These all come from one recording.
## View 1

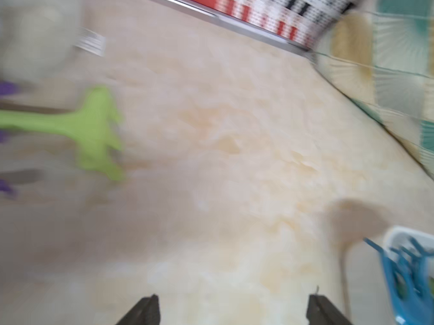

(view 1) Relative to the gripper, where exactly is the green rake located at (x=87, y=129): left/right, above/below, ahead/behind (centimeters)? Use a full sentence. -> Measured from the fingertips in the gripper frame, the green rake located at (x=87, y=129) lies 11.5 centimetres left, 4.8 centimetres up and 11.0 centimetres forward.
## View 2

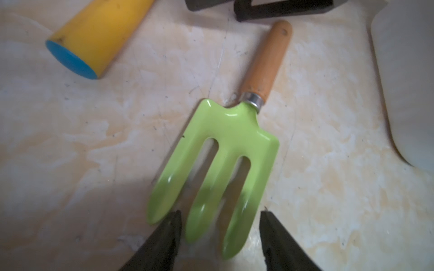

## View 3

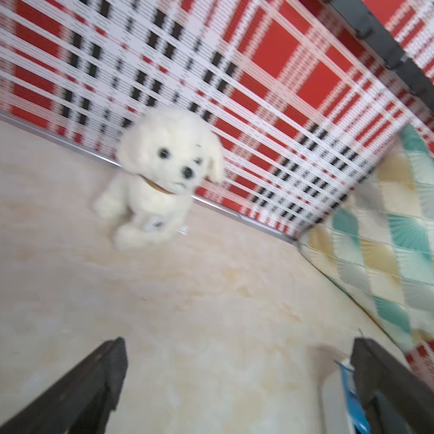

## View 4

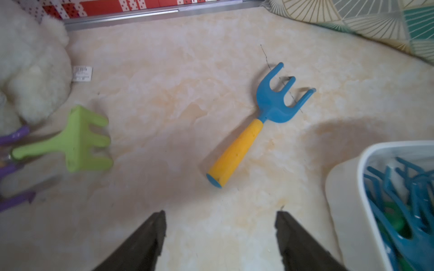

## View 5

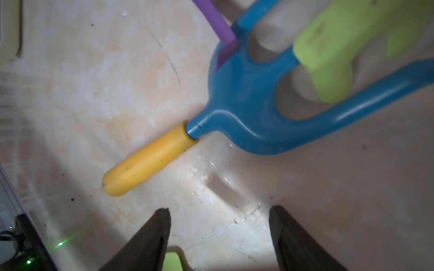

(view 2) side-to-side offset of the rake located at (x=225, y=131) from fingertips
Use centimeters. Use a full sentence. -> The left/right gap between the gripper fingers and the rake located at (x=225, y=131) measures 0.5 centimetres right.
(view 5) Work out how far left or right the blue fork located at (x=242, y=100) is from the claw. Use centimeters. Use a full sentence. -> The TCP must translate sideways to align with the blue fork located at (x=242, y=100), by 1.2 centimetres right.
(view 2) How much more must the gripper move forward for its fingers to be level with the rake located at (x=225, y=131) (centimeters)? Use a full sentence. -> The forward offset of the rake located at (x=225, y=131) from the gripper's fingertips along the approach axis is 4.6 centimetres.
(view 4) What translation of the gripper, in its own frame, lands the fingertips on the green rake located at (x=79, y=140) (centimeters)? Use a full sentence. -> Seen from the gripper's frame, the fingertips reach the green rake located at (x=79, y=140) by moving 15.7 centimetres left, 0.5 centimetres up and 8.7 centimetres forward.
